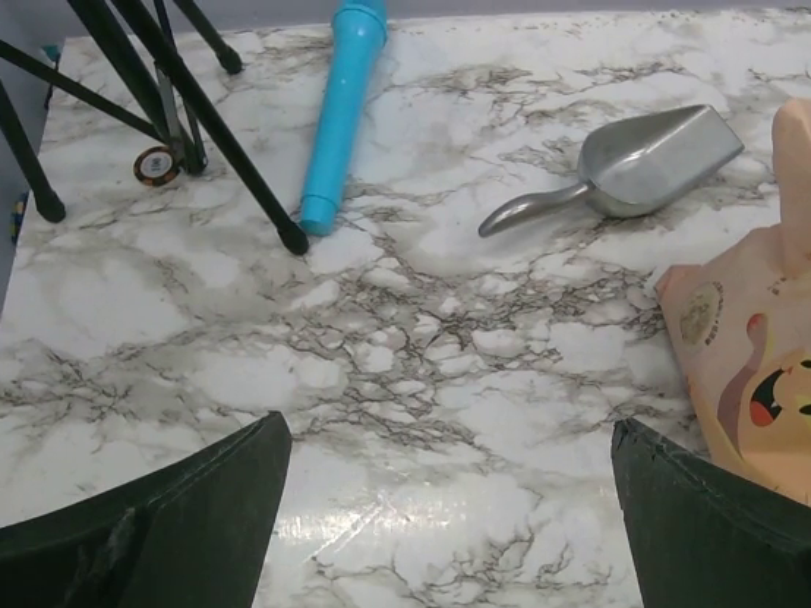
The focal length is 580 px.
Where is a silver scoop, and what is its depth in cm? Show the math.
Location: (638, 161)
Endpoints: (599, 130), (616, 217)
Size in the image = sqrt((616 - 599)**2 + (217 - 130)**2) = 89 px
Actual size ~ 7.1 cm
Distance = focal length * actual size / size in the image = 580 * 7.1 / 89 = 46.3 cm
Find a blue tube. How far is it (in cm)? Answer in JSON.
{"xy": [359, 22], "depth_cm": 49.0}
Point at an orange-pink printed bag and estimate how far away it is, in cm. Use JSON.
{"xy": [792, 328], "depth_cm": 30.9}
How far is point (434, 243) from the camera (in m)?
0.466
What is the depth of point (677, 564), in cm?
10.5
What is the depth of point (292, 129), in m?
0.504
